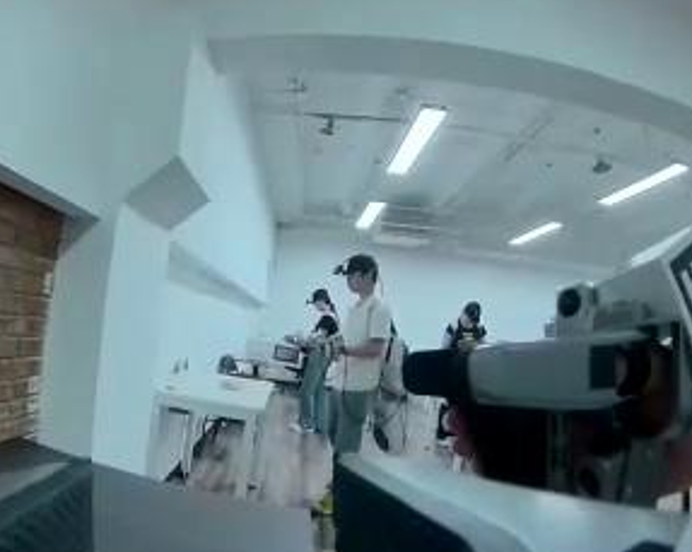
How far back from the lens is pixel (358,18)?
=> The depth is 1145 mm.
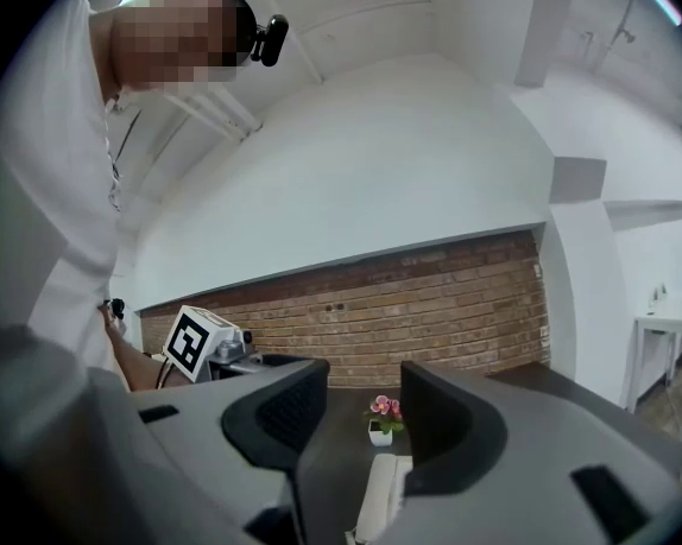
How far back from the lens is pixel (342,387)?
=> The depth is 872 mm.
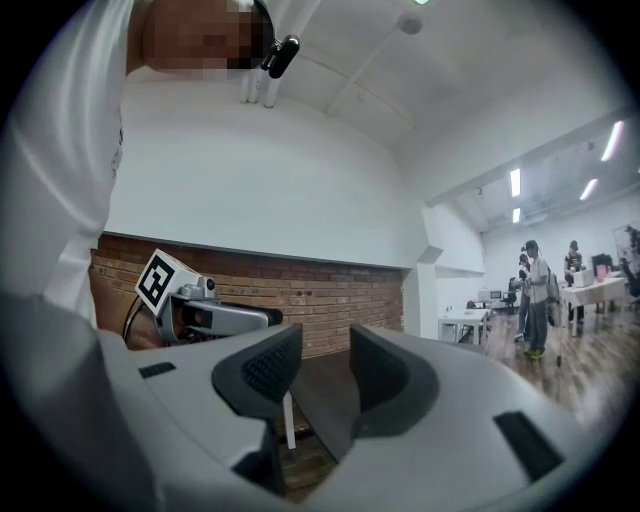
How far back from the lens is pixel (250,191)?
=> The depth is 830 mm.
